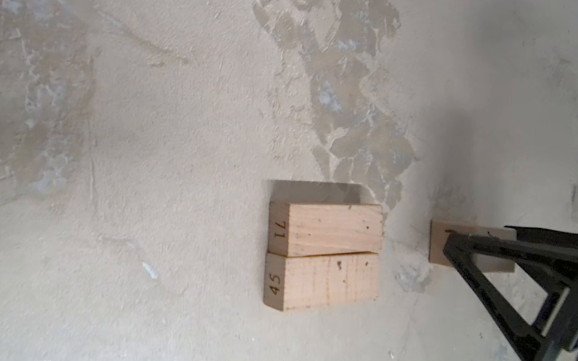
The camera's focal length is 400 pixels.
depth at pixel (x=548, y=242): 333 mm.
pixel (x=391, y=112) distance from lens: 290 mm.
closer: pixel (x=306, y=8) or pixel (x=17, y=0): Pixel (x=17, y=0).
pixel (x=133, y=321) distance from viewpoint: 161 mm.
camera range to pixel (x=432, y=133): 327 mm.
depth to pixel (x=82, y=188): 144 mm.
